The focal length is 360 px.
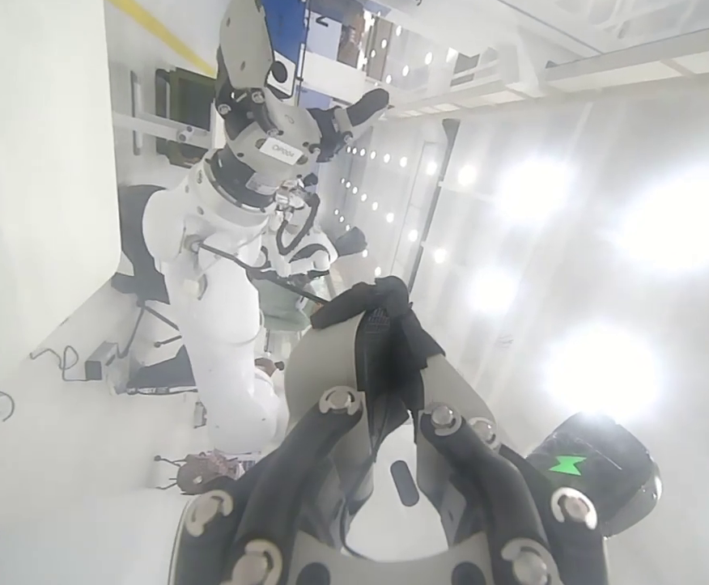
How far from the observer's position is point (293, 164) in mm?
347

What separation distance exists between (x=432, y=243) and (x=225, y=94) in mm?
6532

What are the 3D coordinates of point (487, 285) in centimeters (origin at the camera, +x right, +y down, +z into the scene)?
(212.9, -8.7, 544.2)

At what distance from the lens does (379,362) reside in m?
0.11

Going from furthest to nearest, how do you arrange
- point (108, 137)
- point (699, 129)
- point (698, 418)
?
point (699, 129) > point (698, 418) > point (108, 137)

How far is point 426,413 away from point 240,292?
376mm

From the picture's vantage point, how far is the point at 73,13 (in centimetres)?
57.6

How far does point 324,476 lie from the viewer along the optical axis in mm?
81

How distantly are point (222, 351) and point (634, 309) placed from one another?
466.5 cm

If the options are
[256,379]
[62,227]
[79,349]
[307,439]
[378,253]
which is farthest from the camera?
[378,253]

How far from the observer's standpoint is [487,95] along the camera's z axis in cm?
550.4

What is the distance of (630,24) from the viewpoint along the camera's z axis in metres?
4.05

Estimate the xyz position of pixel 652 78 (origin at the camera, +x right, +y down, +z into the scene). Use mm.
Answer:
(3396, -2402, 3898)

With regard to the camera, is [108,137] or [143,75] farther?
[143,75]

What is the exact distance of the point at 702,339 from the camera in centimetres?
314.7

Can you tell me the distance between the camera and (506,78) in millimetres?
4984

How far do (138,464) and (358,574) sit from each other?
417.2 centimetres

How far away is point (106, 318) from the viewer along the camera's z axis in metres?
2.54

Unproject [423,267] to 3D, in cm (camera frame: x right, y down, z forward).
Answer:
(135.8, -43.0, 669.8)

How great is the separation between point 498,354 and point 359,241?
11.346 feet

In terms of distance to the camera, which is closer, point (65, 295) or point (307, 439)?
point (307, 439)

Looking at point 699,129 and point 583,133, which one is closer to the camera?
point 699,129

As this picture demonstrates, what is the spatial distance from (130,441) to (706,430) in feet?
17.51
